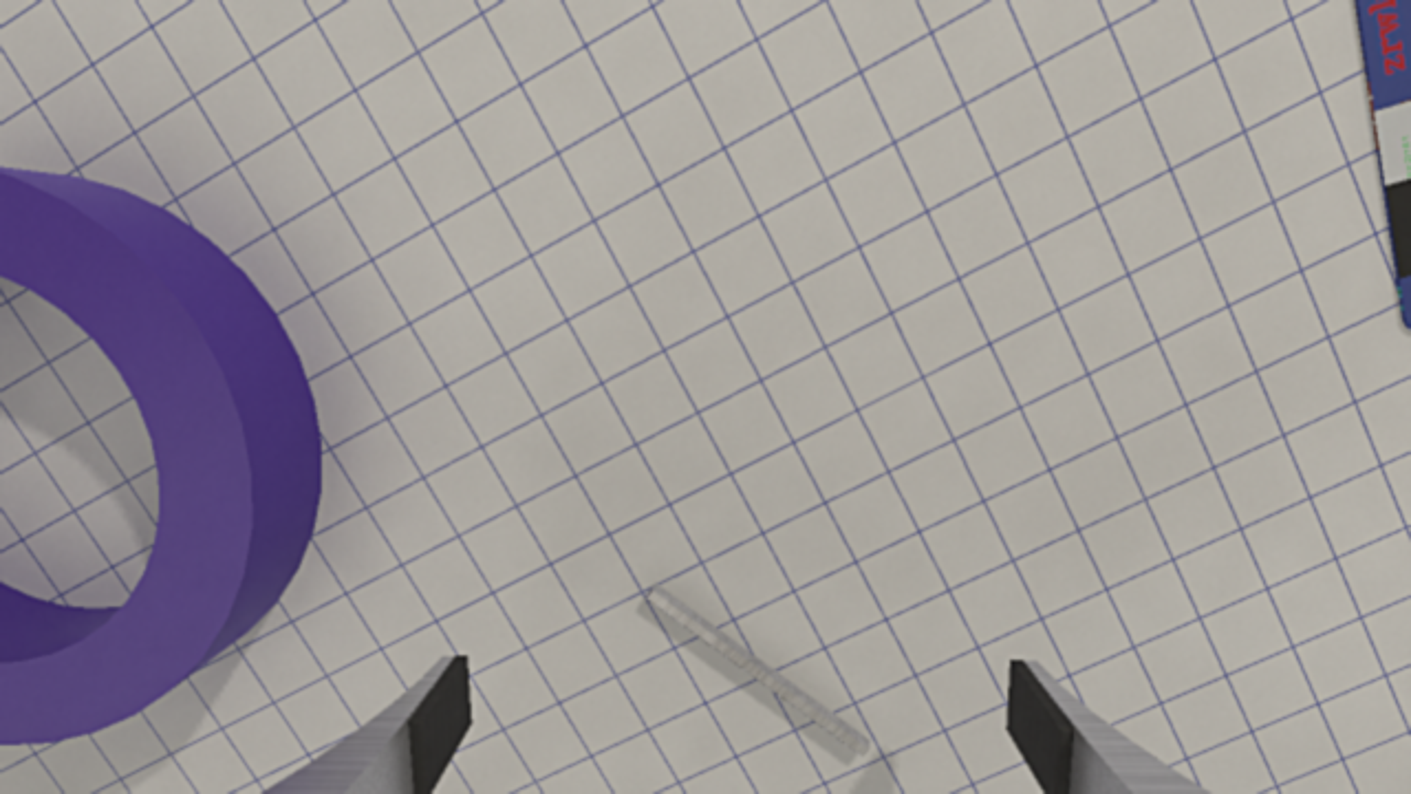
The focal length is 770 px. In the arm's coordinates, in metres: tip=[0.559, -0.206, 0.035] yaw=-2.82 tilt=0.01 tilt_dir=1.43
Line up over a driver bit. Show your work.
Driver bit: pixel (757, 669)
Spot straight below the gripper: (736, 626)
Offset right in the picture ≈ 0.005 m
Offset up in the picture ≈ -0.008 m
Picture right, in the arm's axes = (cos(yaw), sin(yaw)) = (cos(-2.82), sin(-2.82)) = (-0.949, -0.316)
Picture up, in the arm's axes = (-sin(yaw), cos(yaw)) = (0.316, -0.949)
Move = offset right × picture right + offset up × picture up = 0.005 × (-0.949, -0.316) + (-0.008) × (0.316, -0.949) = (-0.007, 0.006) m
Goal = tip + move = (0.559, -0.206) + (-0.007, 0.006) = (0.552, -0.200) m
Length of the move = √((-0.007)² + 0.006²) = 0.009 m
Lined up to begin with (within 0.02 m)? 0.009 < 0.02, so yes
